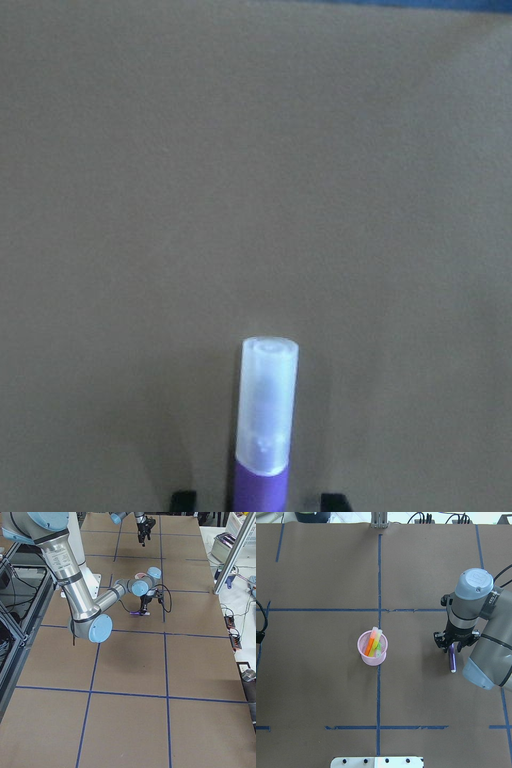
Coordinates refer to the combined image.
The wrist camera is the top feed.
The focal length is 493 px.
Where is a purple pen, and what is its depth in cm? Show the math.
Location: (267, 428)
Edges: (238, 423), (290, 427)
Size in the image = √((290 − 238)² + (427 − 423)²) = 52 px
True size ≈ 1.5 cm
Depth = focal length × true size / size in the image = 493 × 1.5 / 52 = 14.2 cm
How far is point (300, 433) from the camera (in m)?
0.152
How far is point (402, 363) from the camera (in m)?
0.149
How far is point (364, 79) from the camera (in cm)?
13.3
